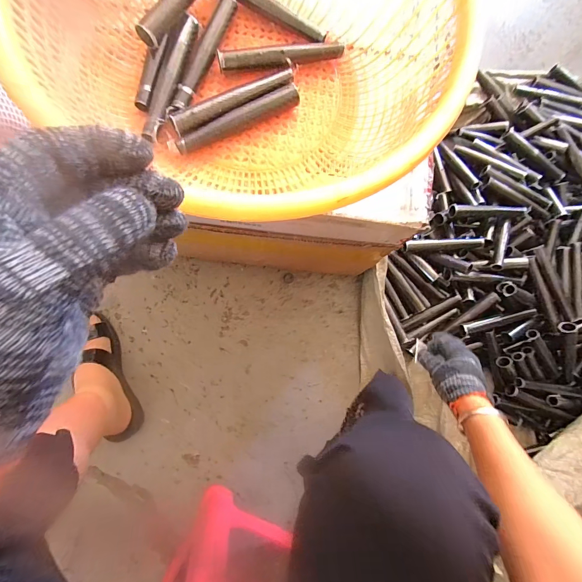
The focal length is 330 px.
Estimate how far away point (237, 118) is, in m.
0.355
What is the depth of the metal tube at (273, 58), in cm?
37.5
